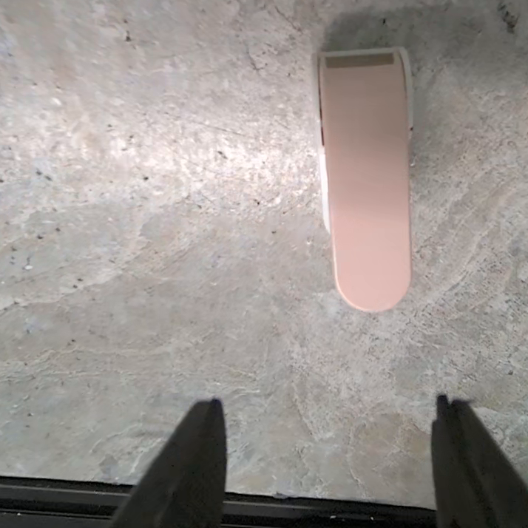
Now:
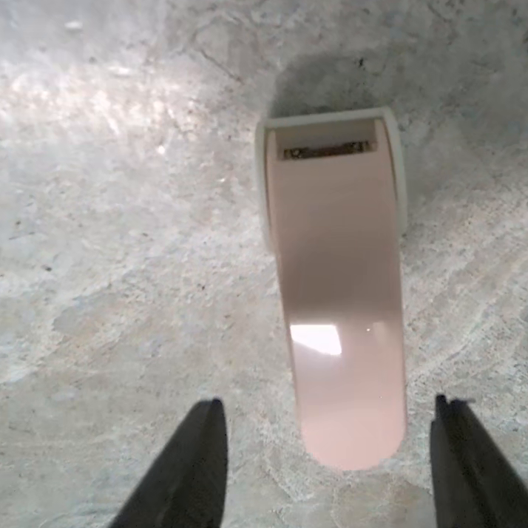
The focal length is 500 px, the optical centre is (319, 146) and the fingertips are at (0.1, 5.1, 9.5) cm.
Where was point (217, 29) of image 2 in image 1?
out of view
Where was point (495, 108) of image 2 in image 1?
[480, 60]
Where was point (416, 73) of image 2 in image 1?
[422, 31]
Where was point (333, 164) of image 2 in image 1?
[364, 73]
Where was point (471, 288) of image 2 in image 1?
[467, 219]
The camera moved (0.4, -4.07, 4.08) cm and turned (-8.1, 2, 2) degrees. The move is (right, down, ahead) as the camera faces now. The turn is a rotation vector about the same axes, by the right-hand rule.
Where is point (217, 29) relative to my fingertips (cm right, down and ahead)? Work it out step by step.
In image 1: out of view, so can't triangulate
Depth ≈ 9.9 cm
Right of the camera ≈ -2.0 cm
Down from the camera ≈ -2.1 cm
From the fingertips = (right, down, depth) - fingertips = (-2.0, -2.1, 9.9) - (0.1, 5.1, 9.5) = (-2.1, -7.2, 0.4) cm
Between the fingers? no
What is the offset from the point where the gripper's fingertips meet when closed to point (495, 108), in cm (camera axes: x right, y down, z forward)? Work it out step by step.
In image 1: (480, 60)
Lens distortion: small
With the camera's turn undone = (480, 60) rotated by (8.1, -2, -2) degrees = (462, -19)
Shift in y = -19 - 108 = -127 px
Pixels from centre = -19 - 146 = -165 px
Depth = (focal length × move down - pixels from centre × move ahead) / shift = (500 × (-4.07) - (-165) × 4.08) / (-127) = (-2035 - (-673.2)) / (-127) = -1361.8 / (-127) = 10.7 cm
Right of the camera = (x - centre x) × depth / focal length = (495 - 319) × 10.7 / 500 = 3.8 cm
Down from the camera = (y - centre y) × depth / focal length = (108 - 146) × 10.7 / 500 = -0.8 cm
From the fingertips = (right, down, depth) - fingertips = (3.8, -0.8, 10.7) - (0.1, 5.1, 9.5) = (3.7, -5.9, 1.2) cm
Between the fingers? no
